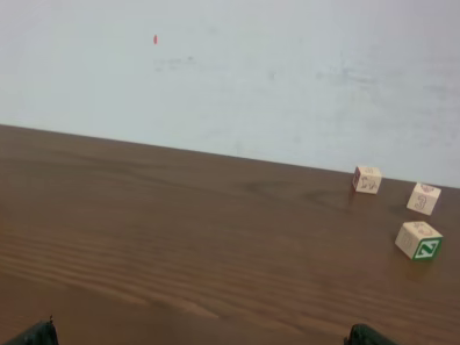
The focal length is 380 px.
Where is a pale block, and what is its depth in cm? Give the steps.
Pixel: (425, 193)
Opposite edges: (418, 211), (429, 185)
Apparent span = √((429 - 418)² + (211 - 185)²) = 28 px
True span ≈ 3.6 cm
Distance from the camera = focal length × true span / apparent span = 380 × 3.6 / 28 = 48.9 cm
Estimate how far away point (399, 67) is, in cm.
50.0
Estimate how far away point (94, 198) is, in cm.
47.8
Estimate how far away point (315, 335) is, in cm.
31.0
